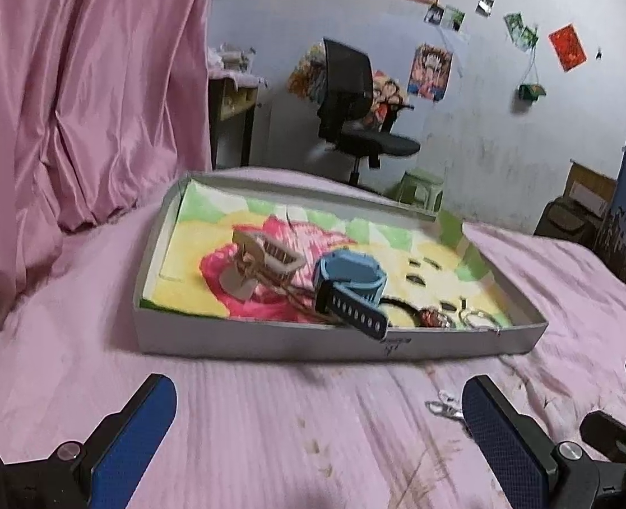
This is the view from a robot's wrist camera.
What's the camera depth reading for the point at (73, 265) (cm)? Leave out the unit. 25.3
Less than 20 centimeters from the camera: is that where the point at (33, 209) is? no
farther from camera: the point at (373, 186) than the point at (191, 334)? yes
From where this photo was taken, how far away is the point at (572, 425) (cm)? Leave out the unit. 18.9
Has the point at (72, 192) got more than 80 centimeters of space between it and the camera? no
